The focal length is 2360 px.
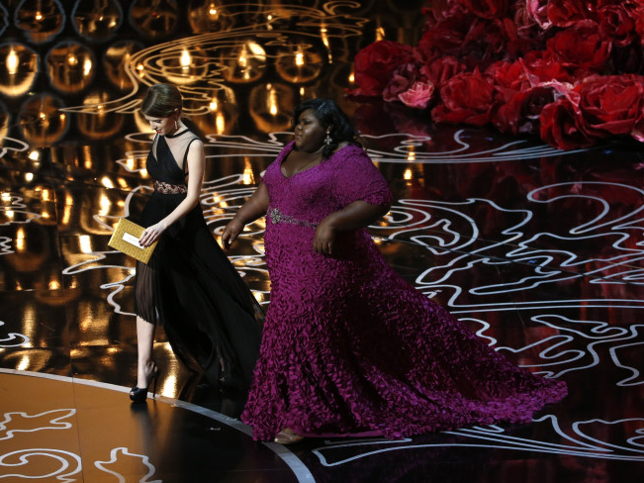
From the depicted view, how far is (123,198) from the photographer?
47.4 ft

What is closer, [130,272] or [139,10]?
[130,272]

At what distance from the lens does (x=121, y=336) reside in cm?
1051

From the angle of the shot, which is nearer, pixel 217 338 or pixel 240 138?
pixel 217 338

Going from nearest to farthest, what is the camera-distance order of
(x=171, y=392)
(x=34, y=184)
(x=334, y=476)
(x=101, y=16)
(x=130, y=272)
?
1. (x=334, y=476)
2. (x=171, y=392)
3. (x=130, y=272)
4. (x=34, y=184)
5. (x=101, y=16)

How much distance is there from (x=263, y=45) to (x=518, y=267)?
1039cm

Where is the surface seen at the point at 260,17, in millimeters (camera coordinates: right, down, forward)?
(-630, -2301, 24264)

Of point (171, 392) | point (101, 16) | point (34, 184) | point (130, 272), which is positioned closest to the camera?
point (171, 392)

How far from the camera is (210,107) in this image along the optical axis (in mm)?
18779

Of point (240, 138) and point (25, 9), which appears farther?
point (25, 9)

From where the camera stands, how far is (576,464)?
26.4 feet

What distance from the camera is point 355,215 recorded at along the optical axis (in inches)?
318

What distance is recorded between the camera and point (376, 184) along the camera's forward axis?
8.16 metres

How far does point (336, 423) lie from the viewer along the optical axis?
835cm

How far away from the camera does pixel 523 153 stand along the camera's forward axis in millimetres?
16395

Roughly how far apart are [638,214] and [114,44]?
372 inches

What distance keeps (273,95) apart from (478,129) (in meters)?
2.34

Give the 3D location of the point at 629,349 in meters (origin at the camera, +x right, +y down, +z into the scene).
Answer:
(1.33, 0.47, 10.23)

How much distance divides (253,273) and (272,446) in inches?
152

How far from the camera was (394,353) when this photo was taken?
8688 mm

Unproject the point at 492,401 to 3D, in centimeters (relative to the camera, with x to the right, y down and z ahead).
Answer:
(64, 60, 891)

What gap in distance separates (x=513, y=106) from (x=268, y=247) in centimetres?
841

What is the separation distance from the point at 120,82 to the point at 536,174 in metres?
5.73
